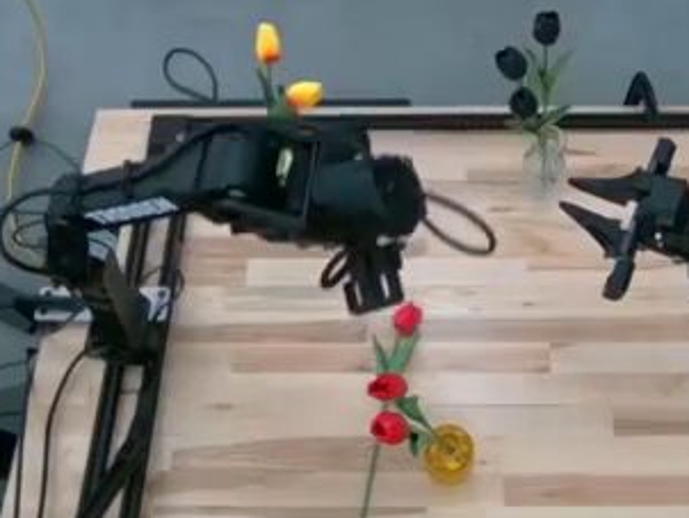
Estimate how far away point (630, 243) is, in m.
0.766
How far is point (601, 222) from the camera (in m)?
0.779
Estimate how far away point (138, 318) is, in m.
0.903
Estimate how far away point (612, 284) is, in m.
0.740
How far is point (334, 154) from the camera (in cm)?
69.5
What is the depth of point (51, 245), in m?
0.637
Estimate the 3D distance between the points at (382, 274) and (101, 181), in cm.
24.9
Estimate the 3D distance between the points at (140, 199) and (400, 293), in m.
0.238
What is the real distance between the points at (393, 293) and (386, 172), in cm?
14.9
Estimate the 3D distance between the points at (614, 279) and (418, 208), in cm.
23.0
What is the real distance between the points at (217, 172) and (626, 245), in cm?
44.3
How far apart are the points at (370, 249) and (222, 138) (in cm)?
19.9
